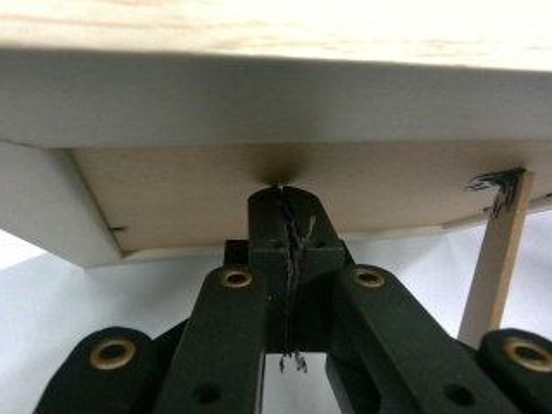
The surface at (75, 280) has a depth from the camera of 8 in.
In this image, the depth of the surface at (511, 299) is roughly 10 in.
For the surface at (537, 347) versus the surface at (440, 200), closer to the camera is the surface at (537, 347).
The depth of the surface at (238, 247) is 4 in.
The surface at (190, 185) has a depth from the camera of 4 in.
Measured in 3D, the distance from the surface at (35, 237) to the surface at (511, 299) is 11 in.
